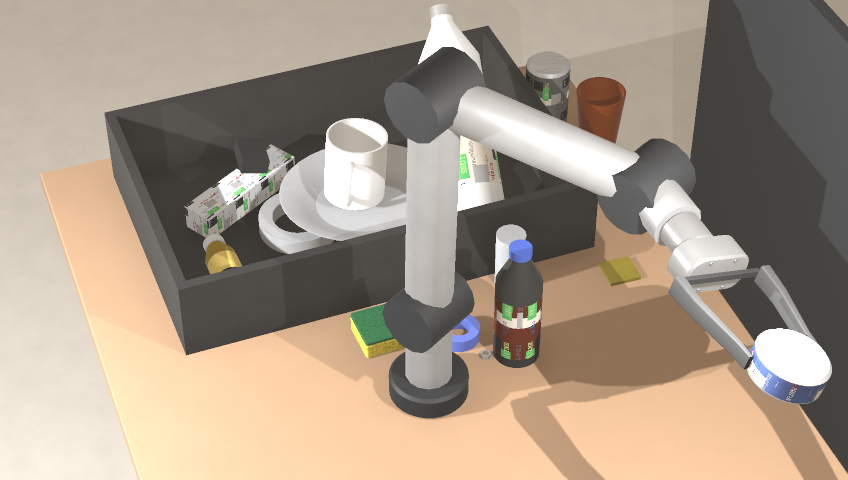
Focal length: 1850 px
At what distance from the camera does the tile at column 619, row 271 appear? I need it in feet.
around 8.5 feet
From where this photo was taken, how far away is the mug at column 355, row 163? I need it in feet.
around 8.4 feet
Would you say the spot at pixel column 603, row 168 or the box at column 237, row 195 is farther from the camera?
the box at column 237, row 195
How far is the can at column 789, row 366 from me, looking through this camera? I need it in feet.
around 6.3 feet
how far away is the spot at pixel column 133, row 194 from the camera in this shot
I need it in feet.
around 8.5 feet
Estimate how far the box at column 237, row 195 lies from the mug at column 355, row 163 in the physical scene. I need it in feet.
around 0.6 feet
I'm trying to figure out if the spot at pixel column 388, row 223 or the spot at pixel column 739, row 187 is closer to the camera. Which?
the spot at pixel column 388, row 223
